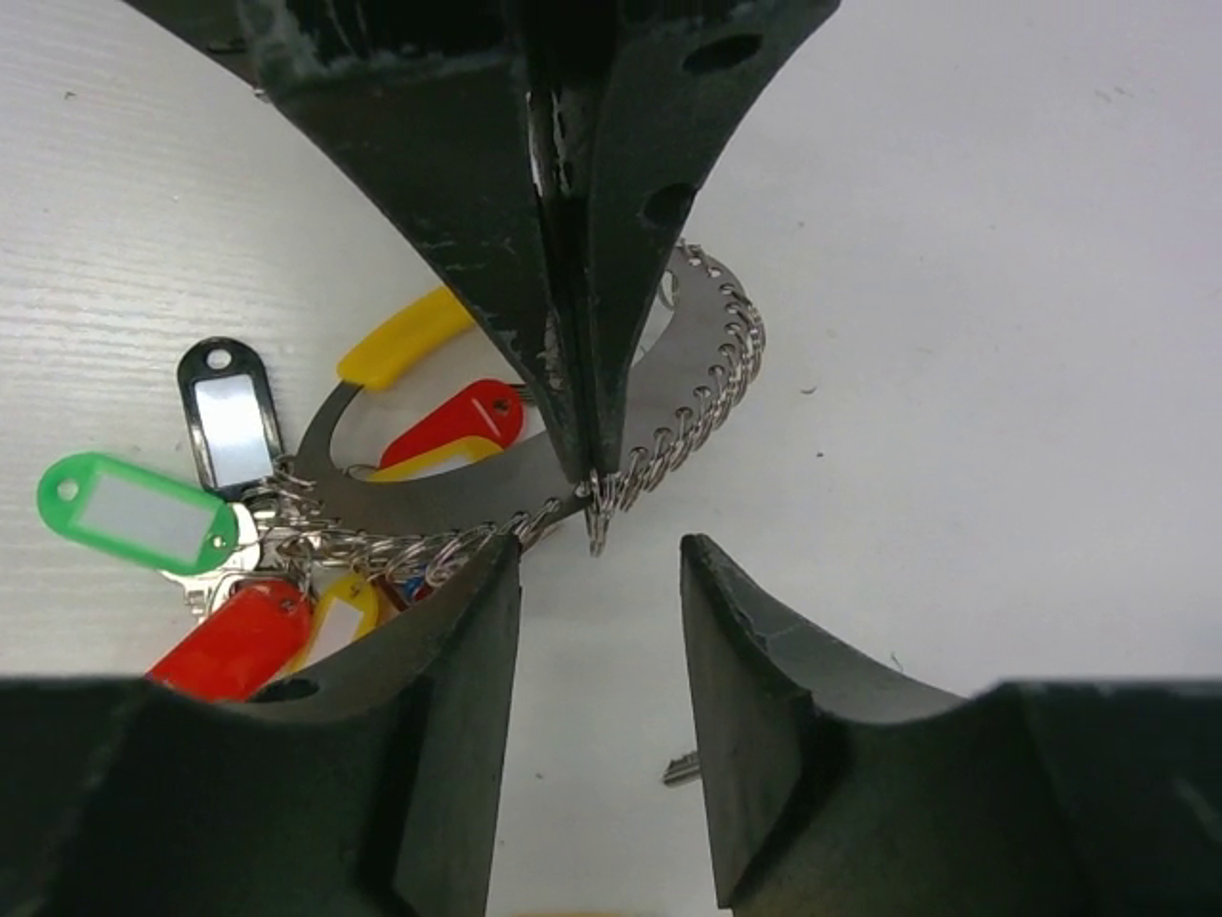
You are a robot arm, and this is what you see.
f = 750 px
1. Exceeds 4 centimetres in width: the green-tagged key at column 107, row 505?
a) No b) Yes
a
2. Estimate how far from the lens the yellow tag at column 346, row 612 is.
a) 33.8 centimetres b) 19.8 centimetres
b
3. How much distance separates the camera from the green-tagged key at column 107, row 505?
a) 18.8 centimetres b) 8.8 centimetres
a
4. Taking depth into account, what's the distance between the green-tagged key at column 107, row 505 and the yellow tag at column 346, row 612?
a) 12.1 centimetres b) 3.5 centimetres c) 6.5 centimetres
c
